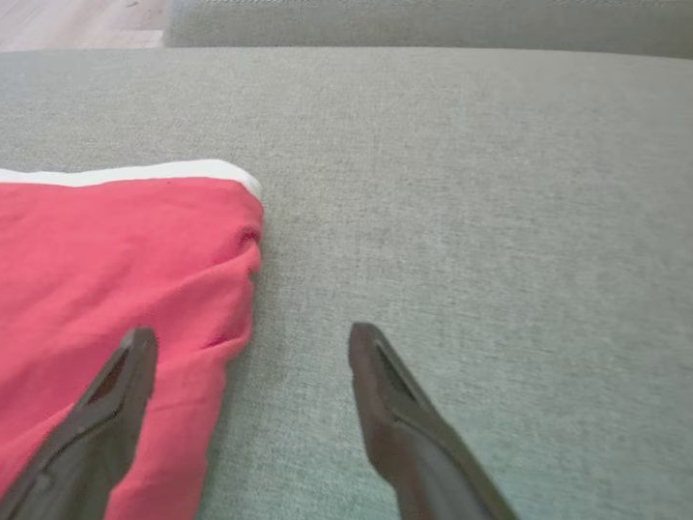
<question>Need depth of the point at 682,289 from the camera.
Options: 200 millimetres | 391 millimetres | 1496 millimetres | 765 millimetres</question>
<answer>200 millimetres</answer>
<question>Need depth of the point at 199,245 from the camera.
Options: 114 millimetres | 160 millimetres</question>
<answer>160 millimetres</answer>
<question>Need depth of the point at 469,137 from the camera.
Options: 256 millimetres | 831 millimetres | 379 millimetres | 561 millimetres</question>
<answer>256 millimetres</answer>
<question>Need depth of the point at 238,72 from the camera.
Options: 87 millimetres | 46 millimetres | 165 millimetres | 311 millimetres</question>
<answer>311 millimetres</answer>
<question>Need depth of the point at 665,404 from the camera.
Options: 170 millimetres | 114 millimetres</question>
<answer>170 millimetres</answer>
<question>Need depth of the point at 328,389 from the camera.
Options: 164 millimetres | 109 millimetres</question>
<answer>164 millimetres</answer>
